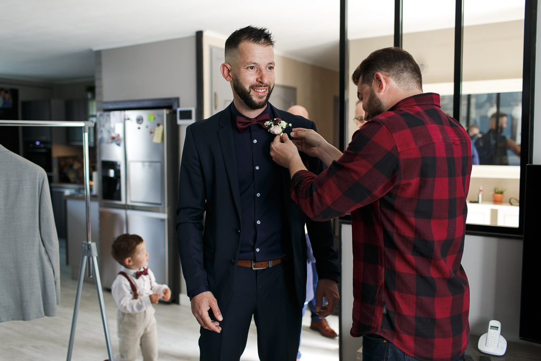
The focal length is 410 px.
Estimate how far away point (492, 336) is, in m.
1.837
